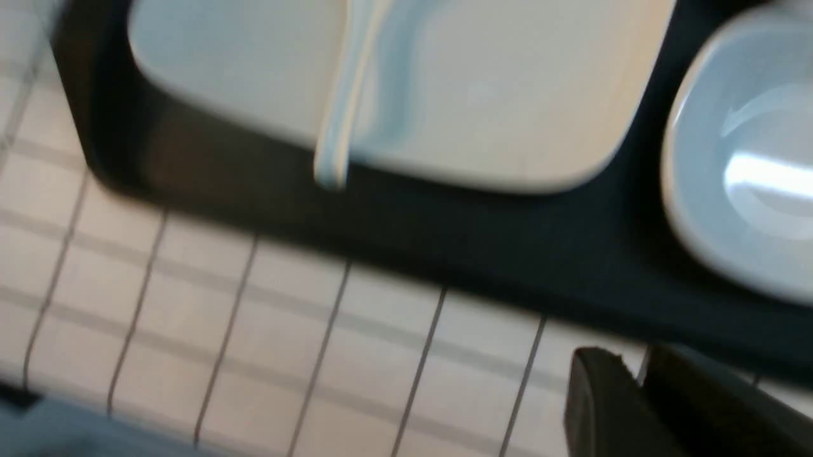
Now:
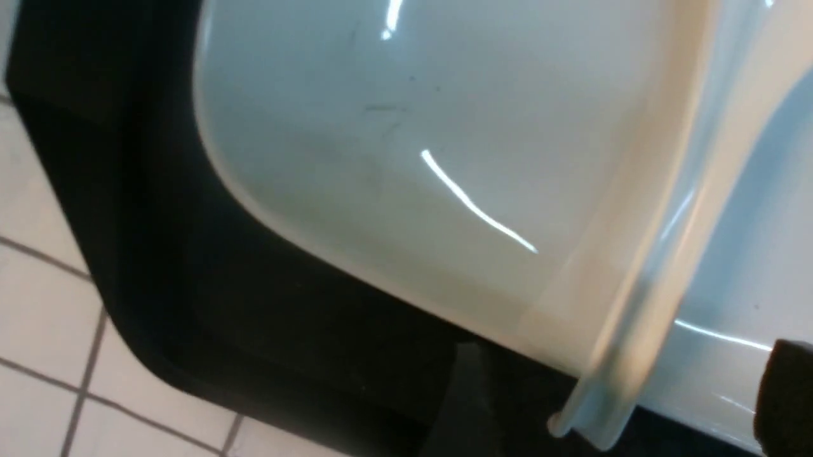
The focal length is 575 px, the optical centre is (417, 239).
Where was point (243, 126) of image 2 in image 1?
[153, 63]
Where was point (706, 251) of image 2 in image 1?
[383, 90]
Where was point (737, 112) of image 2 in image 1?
[379, 23]
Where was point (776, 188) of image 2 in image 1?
[409, 55]
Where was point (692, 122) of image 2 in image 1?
[359, 29]
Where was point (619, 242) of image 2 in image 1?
[340, 92]
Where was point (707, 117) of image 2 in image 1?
[366, 26]
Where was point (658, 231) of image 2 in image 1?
[355, 81]
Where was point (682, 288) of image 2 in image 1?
[372, 107]
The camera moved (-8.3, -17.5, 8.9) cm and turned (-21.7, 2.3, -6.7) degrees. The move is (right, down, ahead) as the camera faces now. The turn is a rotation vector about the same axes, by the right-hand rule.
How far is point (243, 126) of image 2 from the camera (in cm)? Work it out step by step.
Match in image 1: (153, 63)
Lens distortion: small
Without the rotation = (153, 63) rotated by (21.7, -2.3, 6.7) degrees = (99, -273)
Parallax in y = -273 − 126 = -399 px
Pixels from centre = -273 − 239 = -512 px
Depth = (focal length × move down − pixels from centre × move ahead) / parallax = (575 × (-17.5) − (-512) × 8.9) / (-399) = (-10062.5 − (-4556.8)) / (-399) = -5505.7 / (-399) = 13.8 cm
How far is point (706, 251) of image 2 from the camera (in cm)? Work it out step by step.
Match in image 1: (383, 90)
Lens distortion: small
Without the rotation = (383, 90) rotated by (21.7, -2.3, 6.7) degrees = (386, -188)
Parallax in y = -188 − 251 = -439 px
Pixels from centre = -188 − 239 = -427 px
Depth = (focal length × move down − pixels from centre × move ahead) / parallax = (575 × (-17.5) − (-427) × 8.9) / (-439) = (-10062.5 − (-3800.3)) / (-439) = -6262.2 / (-439) = 14.3 cm
